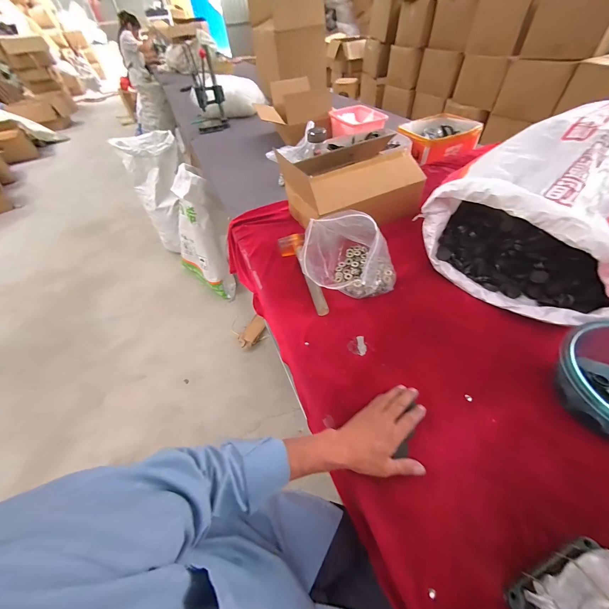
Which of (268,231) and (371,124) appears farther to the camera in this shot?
(371,124)

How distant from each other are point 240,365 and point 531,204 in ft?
4.140

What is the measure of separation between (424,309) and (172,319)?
55.71 inches

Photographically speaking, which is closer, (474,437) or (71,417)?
(474,437)

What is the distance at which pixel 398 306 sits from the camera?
0.603 m

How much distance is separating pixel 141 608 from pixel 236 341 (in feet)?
4.285

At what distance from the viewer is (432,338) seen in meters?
0.534

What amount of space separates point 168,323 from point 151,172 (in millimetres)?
936

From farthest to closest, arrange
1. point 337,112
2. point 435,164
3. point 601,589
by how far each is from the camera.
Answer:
point 337,112, point 435,164, point 601,589

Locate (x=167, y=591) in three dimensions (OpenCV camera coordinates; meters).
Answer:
(-0.100, 0.209, 0.190)

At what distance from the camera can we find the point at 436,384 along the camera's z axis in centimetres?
49.4

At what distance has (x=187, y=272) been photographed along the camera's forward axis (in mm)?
1825

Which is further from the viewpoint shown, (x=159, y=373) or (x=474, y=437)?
(x=159, y=373)

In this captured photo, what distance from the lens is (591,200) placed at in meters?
0.570

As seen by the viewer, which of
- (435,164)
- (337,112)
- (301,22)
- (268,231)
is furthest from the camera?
(301,22)

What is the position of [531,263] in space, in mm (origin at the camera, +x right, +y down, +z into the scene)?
(534, -96, 614)

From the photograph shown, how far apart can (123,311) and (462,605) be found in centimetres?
195.9

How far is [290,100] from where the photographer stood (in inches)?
48.88

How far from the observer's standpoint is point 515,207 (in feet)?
1.730

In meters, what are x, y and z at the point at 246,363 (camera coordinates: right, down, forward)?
(-0.304, 0.310, 1.371)

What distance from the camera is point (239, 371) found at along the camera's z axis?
1.345 meters

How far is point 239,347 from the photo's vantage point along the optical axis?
142.1 centimetres

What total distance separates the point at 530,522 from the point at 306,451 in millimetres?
330
